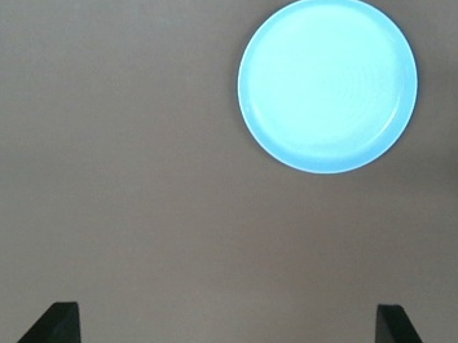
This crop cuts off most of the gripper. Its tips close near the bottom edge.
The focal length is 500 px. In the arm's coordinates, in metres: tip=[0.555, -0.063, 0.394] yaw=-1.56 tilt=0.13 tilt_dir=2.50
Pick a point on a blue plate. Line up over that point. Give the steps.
Blue plate: at (329, 83)
Spot straight below the gripper: (277, 131)
Offset right in the picture: about 0.056 m
Offset up in the picture: about 0.051 m
Picture right, in the arm's axes = (cos(yaw), sin(yaw)) = (cos(-1.56), sin(-1.56)) = (0.011, -1.000)
Picture up, in the arm's axes = (-sin(yaw), cos(yaw)) = (1.000, 0.011)
Move = offset right * picture right + offset up * picture up = 0.056 * (0.011, -1.000) + 0.051 * (1.000, 0.011) = (0.052, -0.055) m
New position = tip + move = (0.555, -0.063) + (0.052, -0.055) = (0.607, -0.118) m
Length of the move = sqrt(0.052^2 + (-0.055)^2) = 0.076 m
Lined up already (within 0.02 m)? 0.076 >= 0.02, so no
